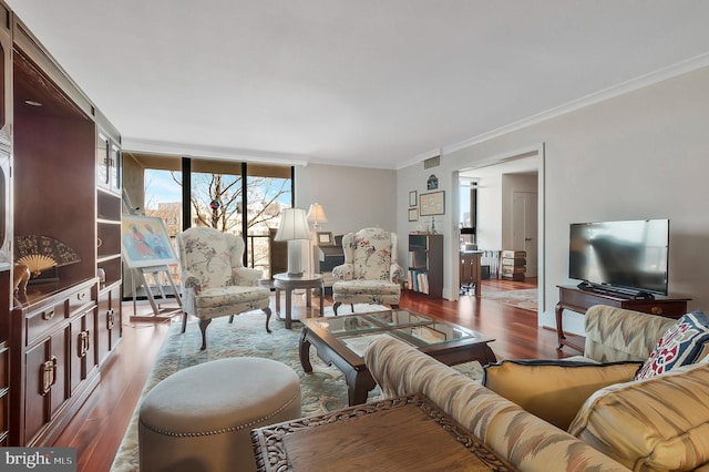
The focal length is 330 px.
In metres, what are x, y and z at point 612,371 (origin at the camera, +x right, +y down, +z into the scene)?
(0.71, 0.38, 0.93)

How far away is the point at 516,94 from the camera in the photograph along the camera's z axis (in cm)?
306

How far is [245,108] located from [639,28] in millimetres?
3128

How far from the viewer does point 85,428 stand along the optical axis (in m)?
1.82

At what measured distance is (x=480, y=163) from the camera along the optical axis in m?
4.49

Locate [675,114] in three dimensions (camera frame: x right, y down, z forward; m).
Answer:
(2.51, -0.95, 2.62)

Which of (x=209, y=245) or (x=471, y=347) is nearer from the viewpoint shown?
(x=471, y=347)

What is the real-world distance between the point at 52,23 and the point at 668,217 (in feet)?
14.8

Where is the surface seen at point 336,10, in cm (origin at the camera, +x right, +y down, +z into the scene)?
(-10, -129, 190)

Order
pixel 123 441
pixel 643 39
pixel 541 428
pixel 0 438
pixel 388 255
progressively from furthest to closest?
pixel 388 255 → pixel 643 39 → pixel 123 441 → pixel 0 438 → pixel 541 428

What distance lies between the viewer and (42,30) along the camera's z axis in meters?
2.07

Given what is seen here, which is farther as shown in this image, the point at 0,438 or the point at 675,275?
the point at 675,275

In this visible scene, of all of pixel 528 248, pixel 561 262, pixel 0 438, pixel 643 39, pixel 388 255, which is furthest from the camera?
pixel 528 248

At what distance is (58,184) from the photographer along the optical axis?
2211 millimetres

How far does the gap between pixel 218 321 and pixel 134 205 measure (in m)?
2.41

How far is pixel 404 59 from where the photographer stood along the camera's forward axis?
7.99 feet

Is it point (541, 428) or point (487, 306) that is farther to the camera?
point (487, 306)

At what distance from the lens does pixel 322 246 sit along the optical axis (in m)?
5.51

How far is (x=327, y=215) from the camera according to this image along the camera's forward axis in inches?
231

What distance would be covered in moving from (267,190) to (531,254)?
5999mm

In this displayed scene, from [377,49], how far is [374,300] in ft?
8.19

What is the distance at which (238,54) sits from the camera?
2354mm

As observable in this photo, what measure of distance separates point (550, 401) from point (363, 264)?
3.49 meters
